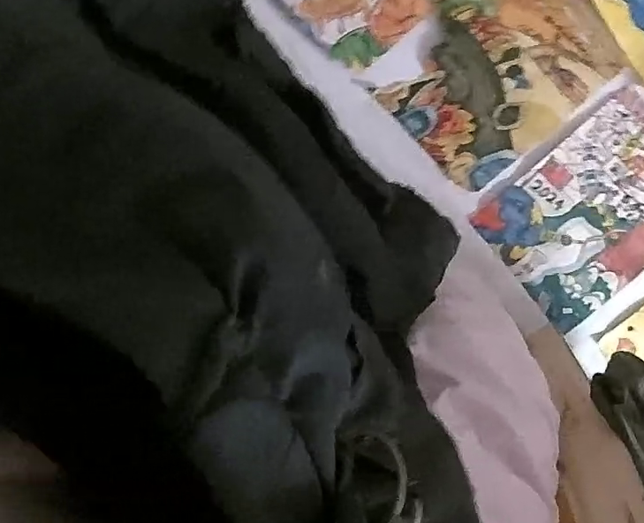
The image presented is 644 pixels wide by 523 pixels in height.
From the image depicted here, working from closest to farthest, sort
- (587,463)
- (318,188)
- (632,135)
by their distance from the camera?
1. (318,188)
2. (587,463)
3. (632,135)

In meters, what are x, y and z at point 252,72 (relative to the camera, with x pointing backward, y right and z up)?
(-0.454, -0.059, 0.168)

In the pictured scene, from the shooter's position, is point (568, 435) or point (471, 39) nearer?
point (568, 435)

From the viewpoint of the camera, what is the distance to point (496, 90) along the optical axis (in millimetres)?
782

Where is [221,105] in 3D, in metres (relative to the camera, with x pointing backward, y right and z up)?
(-0.381, -0.071, 0.116)

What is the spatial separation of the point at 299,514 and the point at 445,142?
30.92 inches

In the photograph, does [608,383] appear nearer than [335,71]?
Yes

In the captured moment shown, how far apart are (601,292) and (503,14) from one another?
47.5 cm

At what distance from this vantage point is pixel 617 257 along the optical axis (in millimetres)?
806

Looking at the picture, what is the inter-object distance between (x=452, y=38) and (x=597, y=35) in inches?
9.37

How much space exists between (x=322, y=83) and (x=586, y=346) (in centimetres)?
61.2

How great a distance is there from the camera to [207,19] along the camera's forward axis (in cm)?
49.7

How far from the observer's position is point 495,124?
0.795 meters

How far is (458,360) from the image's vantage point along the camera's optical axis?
1.483 feet

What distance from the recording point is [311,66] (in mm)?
816

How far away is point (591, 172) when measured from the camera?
786 millimetres

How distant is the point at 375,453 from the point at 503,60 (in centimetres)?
77.6

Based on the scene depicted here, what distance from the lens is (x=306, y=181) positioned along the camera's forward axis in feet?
1.286

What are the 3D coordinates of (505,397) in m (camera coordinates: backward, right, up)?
(-0.438, 0.160, -0.113)

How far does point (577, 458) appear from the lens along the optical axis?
487 mm

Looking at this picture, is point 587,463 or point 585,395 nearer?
point 587,463

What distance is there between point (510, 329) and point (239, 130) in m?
0.387

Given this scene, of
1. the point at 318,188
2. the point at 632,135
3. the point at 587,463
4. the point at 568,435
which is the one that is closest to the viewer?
the point at 318,188
